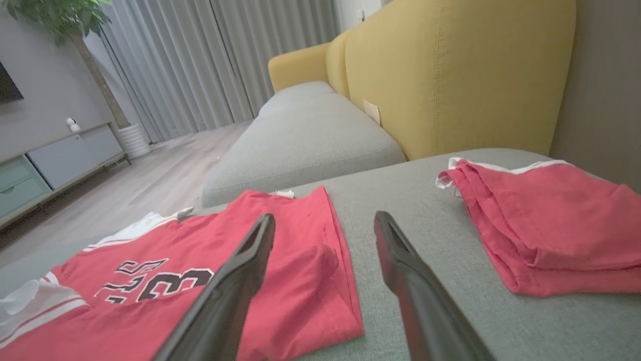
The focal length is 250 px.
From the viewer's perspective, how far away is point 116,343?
204mm

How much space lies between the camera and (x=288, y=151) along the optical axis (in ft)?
2.21

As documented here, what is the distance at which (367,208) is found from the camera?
0.32 meters

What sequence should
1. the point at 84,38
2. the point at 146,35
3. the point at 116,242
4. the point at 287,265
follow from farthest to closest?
1. the point at 146,35
2. the point at 84,38
3. the point at 116,242
4. the point at 287,265

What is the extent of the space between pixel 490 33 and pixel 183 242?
61.4cm

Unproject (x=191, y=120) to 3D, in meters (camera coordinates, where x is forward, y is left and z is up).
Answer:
(3.590, 1.902, 1.171)

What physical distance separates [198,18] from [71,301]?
3.85 meters

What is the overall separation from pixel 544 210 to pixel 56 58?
153.40 inches

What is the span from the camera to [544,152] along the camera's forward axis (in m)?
0.55

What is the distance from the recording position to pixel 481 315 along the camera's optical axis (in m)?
0.17

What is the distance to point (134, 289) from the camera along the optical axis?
26.9cm

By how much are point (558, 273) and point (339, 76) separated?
1.63m

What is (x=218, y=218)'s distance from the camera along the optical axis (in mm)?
356

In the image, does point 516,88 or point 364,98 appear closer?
point 516,88

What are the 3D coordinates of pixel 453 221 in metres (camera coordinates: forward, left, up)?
(0.262, -0.142, -0.023)

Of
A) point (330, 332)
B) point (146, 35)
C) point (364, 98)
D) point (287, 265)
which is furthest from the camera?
point (146, 35)

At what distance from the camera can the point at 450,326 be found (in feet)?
0.20

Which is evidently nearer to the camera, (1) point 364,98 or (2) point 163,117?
(1) point 364,98

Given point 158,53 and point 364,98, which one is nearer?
point 364,98

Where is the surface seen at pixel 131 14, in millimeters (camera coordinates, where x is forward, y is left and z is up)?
(2919, 2348, 2303)

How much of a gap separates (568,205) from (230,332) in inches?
10.28

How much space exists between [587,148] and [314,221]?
0.60 m

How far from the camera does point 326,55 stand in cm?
239.6
